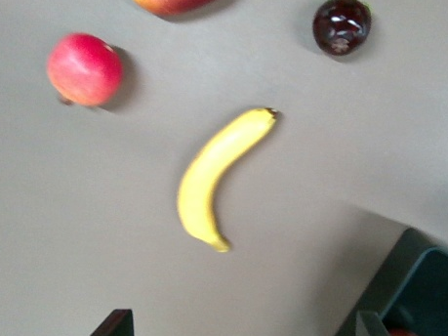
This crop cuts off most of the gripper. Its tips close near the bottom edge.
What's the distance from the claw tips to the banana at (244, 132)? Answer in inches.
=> 11.7 inches
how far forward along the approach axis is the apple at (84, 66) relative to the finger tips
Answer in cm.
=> 26.1 centimetres
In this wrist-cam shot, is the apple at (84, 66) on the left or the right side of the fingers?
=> left
